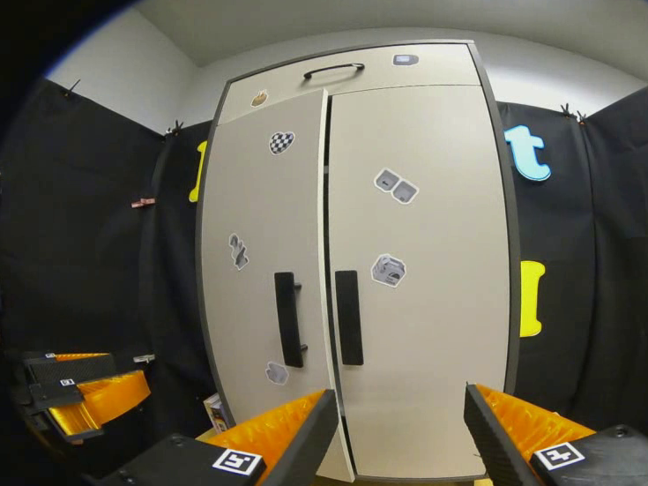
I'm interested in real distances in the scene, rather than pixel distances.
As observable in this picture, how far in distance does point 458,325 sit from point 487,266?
9.8 centimetres

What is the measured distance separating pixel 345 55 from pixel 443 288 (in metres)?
0.534

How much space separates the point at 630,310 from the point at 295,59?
131.2 centimetres

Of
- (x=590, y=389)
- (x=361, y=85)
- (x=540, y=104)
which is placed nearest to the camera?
(x=361, y=85)

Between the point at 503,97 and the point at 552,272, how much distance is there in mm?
924

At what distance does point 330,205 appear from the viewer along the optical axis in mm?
402

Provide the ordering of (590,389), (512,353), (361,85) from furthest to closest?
(590,389), (361,85), (512,353)

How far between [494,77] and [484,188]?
47.71 inches

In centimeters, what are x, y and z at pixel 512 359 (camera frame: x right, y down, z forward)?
(25.5, 18.5, 29.6)

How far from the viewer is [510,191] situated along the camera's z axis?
320 mm

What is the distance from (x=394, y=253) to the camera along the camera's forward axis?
36.5 cm

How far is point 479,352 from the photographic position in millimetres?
314

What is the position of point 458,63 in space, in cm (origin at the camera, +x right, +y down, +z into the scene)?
(21.2, -38.3, 37.7)

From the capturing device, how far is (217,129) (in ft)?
1.678

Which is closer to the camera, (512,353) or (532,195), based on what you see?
(512,353)

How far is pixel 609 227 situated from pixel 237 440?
1.230m

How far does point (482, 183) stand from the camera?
1.100ft

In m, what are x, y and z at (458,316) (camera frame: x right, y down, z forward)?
(0.175, 0.110, 0.329)

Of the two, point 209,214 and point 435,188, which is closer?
point 435,188

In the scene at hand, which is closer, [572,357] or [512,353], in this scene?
[512,353]

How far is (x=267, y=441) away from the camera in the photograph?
0.088 m

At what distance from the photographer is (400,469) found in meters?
0.330

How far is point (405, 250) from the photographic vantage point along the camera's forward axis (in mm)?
361
